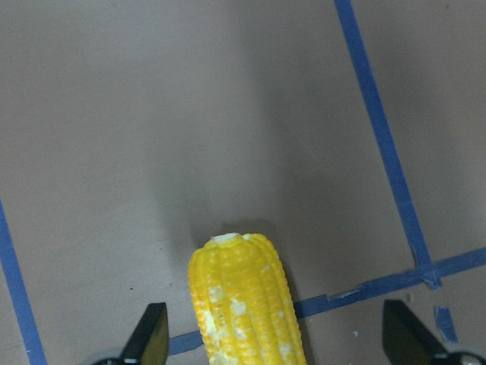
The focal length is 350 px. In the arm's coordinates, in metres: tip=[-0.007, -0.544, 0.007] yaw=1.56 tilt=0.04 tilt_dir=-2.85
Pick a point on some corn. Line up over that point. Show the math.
Corn: pixel (240, 294)
Spot straight below the gripper: (271, 303)
Offset right in the picture ≈ -0.015 m
Offset up in the picture ≈ 0.005 m
Picture right, in the arm's axes = (cos(yaw), sin(yaw)) = (cos(1.56), sin(1.56)) = (0.011, 1.000)
Picture up, in the arm's axes = (-sin(yaw), cos(yaw)) = (-1.000, 0.011)
Move = offset right · picture right + offset up · picture up = -0.015 · (0.011, 1.000) + 0.005 · (-1.000, 0.011) = (-0.005, -0.015) m
Target = tip + move = (-0.007, -0.544) + (-0.005, -0.015) = (-0.012, -0.559) m
Distance to move = √((-0.005)² + (-0.015)²) = 0.016 m
Lined up to begin with (within 0.02 m)? 0.016 < 0.02, so yes
